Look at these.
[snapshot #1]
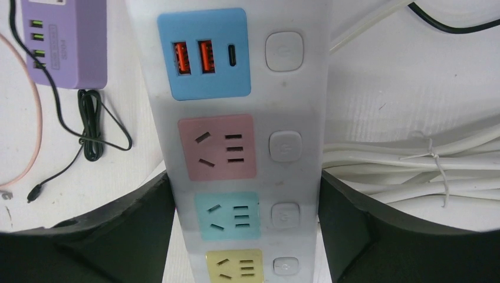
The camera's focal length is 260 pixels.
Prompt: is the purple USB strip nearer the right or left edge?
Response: Left.

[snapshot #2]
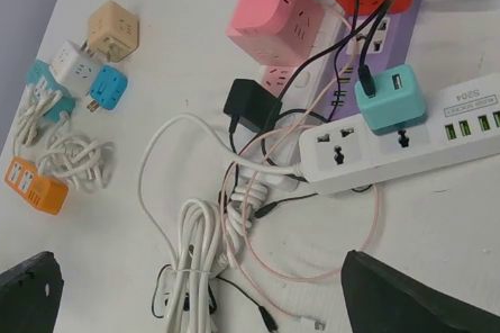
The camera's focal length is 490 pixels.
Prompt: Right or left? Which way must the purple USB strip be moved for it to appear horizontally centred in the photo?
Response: Left.

